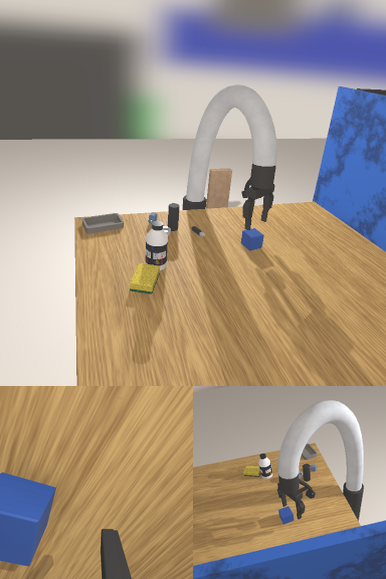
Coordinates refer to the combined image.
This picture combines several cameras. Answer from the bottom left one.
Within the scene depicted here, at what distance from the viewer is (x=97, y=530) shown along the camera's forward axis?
0.157 metres

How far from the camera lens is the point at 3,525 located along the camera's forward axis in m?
0.092

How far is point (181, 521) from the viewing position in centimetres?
15.2

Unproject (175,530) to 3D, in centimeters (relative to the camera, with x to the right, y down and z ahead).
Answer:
(8.5, 5.1, 15.7)

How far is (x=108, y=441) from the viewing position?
11.6cm

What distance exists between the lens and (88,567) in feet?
0.599

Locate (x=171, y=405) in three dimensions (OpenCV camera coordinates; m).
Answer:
(0.054, -0.056, 0.105)

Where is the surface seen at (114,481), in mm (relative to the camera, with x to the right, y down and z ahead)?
(16, -1, 131)

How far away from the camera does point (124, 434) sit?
0.373 ft

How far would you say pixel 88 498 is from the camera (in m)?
0.139

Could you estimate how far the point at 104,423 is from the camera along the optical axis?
0.110 meters

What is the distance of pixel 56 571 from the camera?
0.612 ft

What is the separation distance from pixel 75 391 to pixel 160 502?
120 mm
